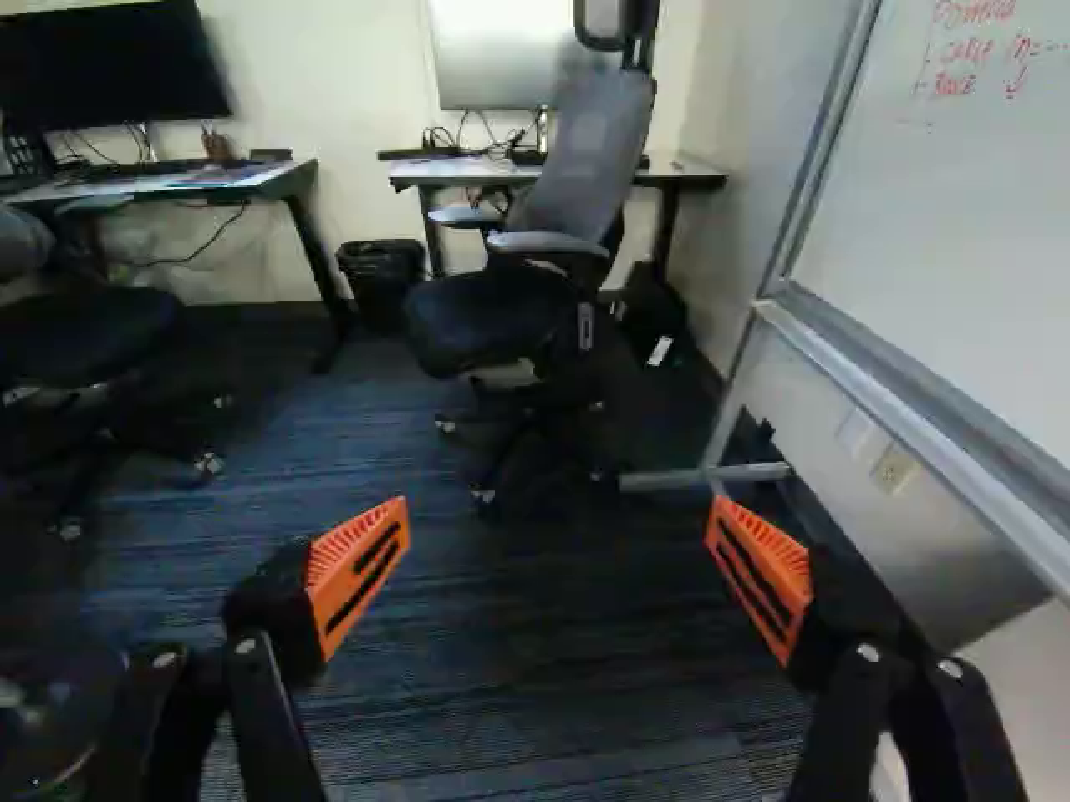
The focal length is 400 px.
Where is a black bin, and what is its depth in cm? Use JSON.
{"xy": [380, 268], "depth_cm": 183.6}
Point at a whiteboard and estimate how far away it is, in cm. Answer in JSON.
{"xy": [938, 241], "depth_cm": 50.8}
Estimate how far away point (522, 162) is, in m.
1.607
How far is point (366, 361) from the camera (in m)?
1.869
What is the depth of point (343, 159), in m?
1.730
